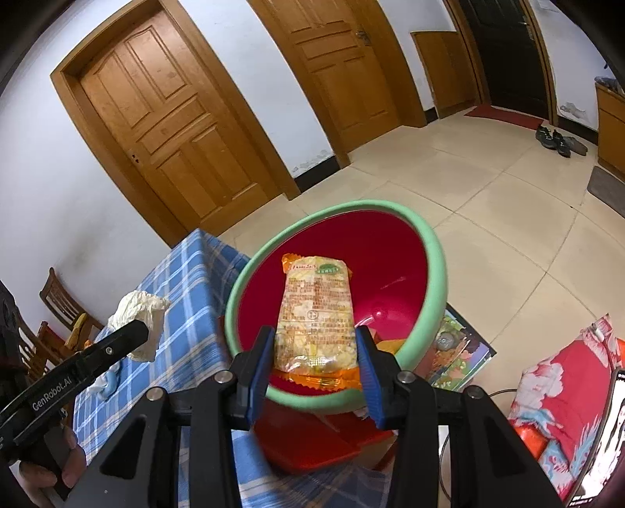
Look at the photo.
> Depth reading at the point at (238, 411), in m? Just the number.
0.064
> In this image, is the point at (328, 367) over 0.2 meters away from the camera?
no
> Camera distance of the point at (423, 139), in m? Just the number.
1.506
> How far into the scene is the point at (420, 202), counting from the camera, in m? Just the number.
1.072
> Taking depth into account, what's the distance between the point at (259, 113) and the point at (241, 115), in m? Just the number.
0.114
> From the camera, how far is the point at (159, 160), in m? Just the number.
1.311
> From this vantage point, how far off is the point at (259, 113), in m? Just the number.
1.228
